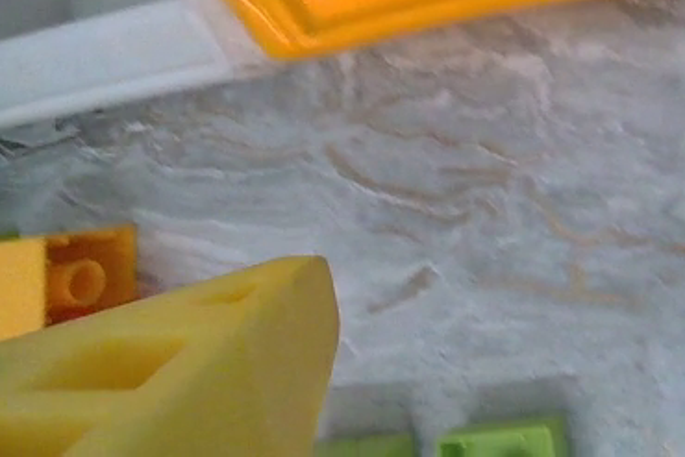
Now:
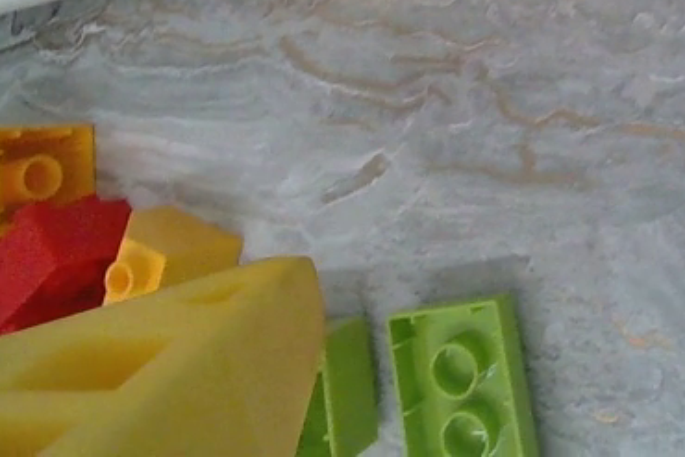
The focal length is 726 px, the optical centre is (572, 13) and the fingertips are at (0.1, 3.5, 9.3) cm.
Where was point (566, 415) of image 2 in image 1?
out of view
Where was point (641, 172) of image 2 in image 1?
out of view
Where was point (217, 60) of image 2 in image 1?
[262, 163]
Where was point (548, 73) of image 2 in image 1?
[597, 189]
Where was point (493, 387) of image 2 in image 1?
out of view
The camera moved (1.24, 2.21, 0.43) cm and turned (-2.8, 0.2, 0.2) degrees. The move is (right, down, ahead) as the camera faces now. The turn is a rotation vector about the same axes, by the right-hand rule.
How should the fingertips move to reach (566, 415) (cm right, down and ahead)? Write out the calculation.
In image 1: out of view, so can't triangulate
Depth: about 18.0 cm
Right of the camera = (x - centre x) * depth / focal length = (566 - 572) * 18.0 / 726 = -0.1 cm
Down from the camera = (y - centre y) * depth / focal length = (415 - 13) * 18.0 / 726 = 10.0 cm
From the fingertips = (right, down, depth) - fingertips = (-0.1, 10.0, 18.0) - (0.1, 3.5, 9.3) = (-0.2, 6.5, 8.7) cm
Between the fingers? no
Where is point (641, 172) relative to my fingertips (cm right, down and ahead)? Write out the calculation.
In image 1: out of view, so can't triangulate
Depth: about 18.2 cm
Right of the camera = (x - centre x) * depth / focal length = (641 - 572) * 18.2 / 726 = 1.7 cm
Down from the camera = (y - centre y) * depth / focal length = (172 - 13) * 18.2 / 726 = 4.0 cm
From the fingertips = (right, down, depth) - fingertips = (1.7, 4.0, 18.2) - (0.1, 3.5, 9.3) = (1.6, 0.5, 8.9) cm
Between the fingers? no
